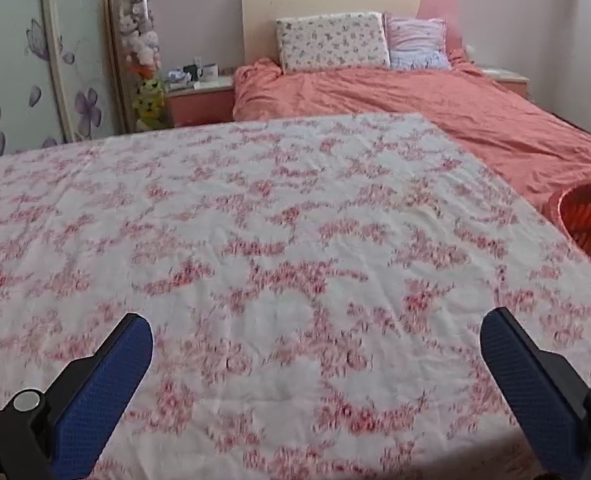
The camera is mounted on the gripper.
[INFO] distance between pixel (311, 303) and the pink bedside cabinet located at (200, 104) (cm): 214
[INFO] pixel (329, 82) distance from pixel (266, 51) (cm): 60
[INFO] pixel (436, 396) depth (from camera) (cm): 22
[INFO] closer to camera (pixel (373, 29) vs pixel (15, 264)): pixel (15, 264)
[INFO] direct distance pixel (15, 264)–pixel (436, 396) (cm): 39
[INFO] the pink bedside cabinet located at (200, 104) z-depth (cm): 218
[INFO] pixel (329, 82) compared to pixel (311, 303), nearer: pixel (311, 303)
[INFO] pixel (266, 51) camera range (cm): 229
